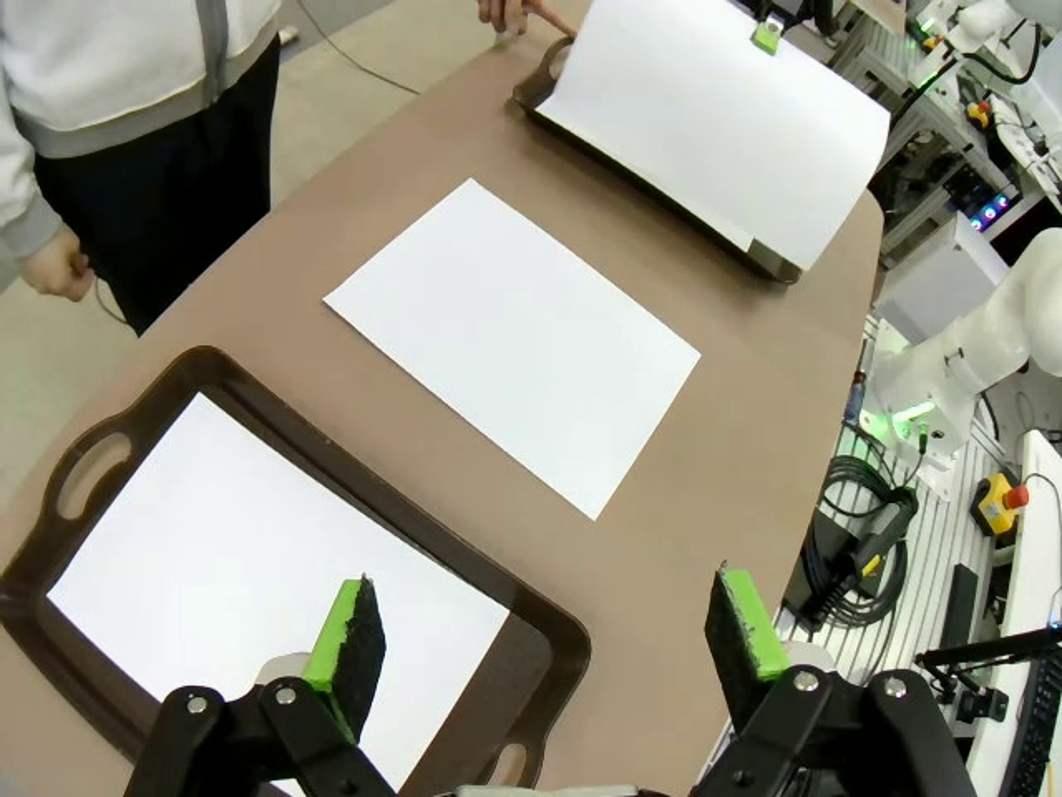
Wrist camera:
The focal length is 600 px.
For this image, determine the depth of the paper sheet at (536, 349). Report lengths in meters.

0.530 meters

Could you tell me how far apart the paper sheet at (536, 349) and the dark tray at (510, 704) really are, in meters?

0.299 meters

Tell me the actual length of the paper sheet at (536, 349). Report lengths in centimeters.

29.5 centimeters

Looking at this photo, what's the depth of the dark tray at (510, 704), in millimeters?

407 millimeters

